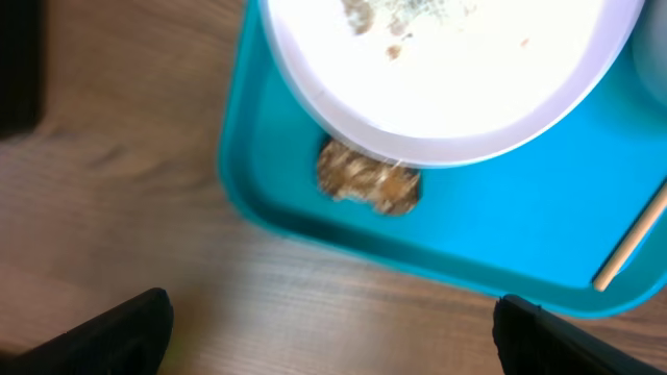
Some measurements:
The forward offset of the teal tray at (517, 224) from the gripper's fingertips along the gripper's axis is 123 mm.
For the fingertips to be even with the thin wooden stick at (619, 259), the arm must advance 114 mm.
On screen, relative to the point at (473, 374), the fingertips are higher.
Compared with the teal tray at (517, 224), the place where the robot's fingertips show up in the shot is lower.
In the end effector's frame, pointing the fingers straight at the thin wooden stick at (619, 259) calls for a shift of 196 mm right and 73 mm down.
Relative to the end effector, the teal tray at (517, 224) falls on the right.
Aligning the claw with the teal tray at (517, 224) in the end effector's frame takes 123 mm right and 49 mm down.
